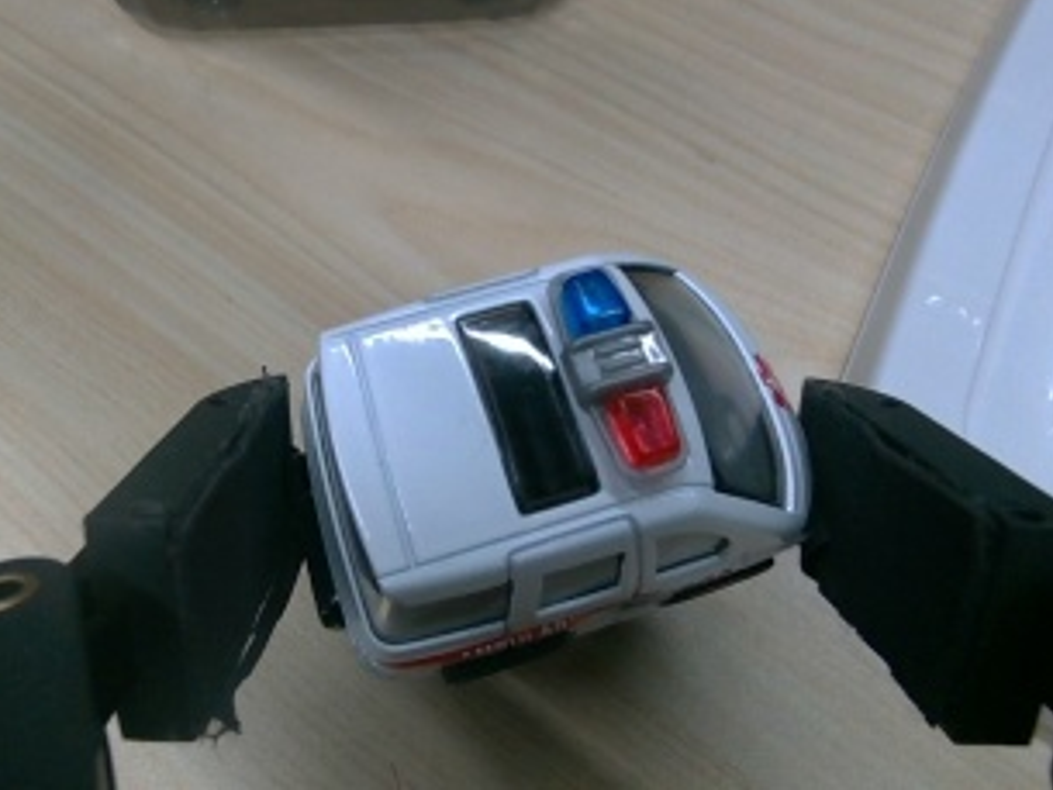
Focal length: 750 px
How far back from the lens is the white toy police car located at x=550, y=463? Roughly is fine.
Approximately 7 centimetres.
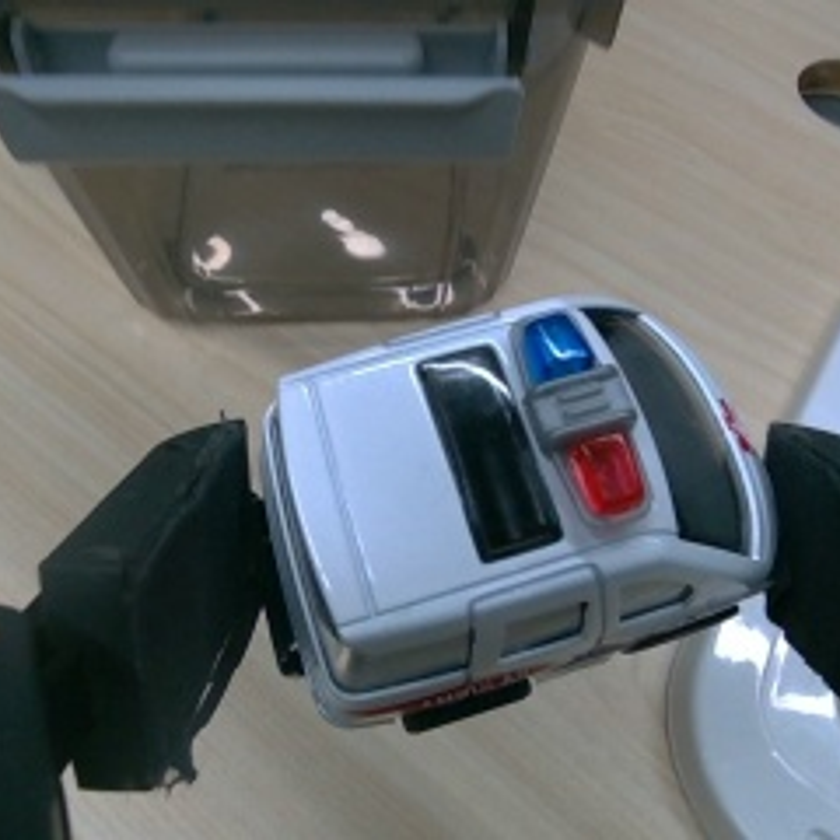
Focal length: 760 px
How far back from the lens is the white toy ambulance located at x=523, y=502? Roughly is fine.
Approximately 7 centimetres.
